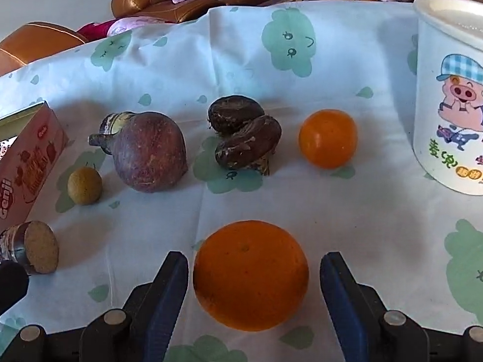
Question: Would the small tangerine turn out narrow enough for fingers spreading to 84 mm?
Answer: Yes.

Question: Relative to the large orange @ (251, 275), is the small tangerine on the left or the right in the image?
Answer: Right.

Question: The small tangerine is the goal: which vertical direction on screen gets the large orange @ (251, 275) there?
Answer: Up.

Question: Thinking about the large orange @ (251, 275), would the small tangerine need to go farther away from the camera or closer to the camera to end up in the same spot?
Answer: Closer.

